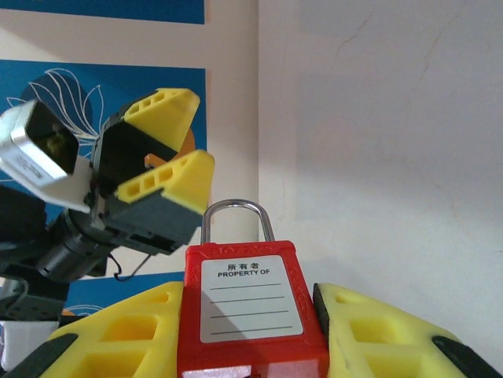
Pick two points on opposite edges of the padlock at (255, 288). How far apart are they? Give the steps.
True span ≈ 3.5 cm
Endpoints: (184, 288), (306, 288)
Apparent span = 306 - 184 = 122 px
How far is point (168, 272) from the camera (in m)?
0.832
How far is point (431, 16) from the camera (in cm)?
24.3
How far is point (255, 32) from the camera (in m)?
0.795
